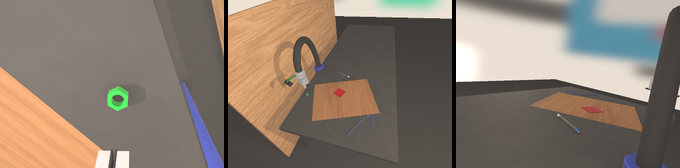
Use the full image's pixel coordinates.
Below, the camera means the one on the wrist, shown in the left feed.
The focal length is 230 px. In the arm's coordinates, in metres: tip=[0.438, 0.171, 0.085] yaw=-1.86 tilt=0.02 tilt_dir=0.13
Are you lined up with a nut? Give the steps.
Nut: at (115, 103)
Going straight down, the gripper lands at: (122, 98)
Offset right in the picture ≈ -0.005 m
Offset up in the picture ≈ -0.004 m
Picture right, in the arm's axes = (cos(yaw), sin(yaw)) = (cos(-1.86), sin(-1.86)) = (-0.285, -0.958)
Picture up, in the arm's axes = (-sin(yaw), cos(yaw)) = (0.958, -0.285)
Move = offset right × picture right + offset up × picture up = -0.005 × (-0.285, -0.958) + (-0.004) × (0.958, -0.285) = (-0.002, 0.006) m
New position = tip + move = (0.438, 0.171) + (-0.002, 0.006) = (0.436, 0.177) m
Distance to move = √((-0.002)² + 0.006²) = 0.006 m
Lined up (within 0.02 m)? 0.006 < 0.02, so yes
